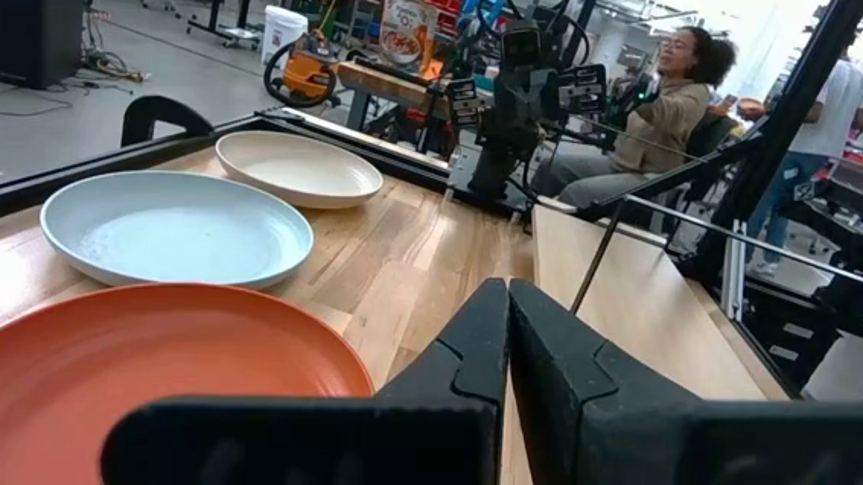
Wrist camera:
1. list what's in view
plates, wooden table, black gripper, robot arm, people, white bucket
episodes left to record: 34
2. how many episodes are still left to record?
There are 34 episodes left to record.
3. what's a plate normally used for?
serving or holding food
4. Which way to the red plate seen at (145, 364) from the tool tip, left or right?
left
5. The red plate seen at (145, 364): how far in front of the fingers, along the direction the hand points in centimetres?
14.7
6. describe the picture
A black gripper hovers over a wooden table with some oval plates on it, in a busy workshop with people and equipment in the background.
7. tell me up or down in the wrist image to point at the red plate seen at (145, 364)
down
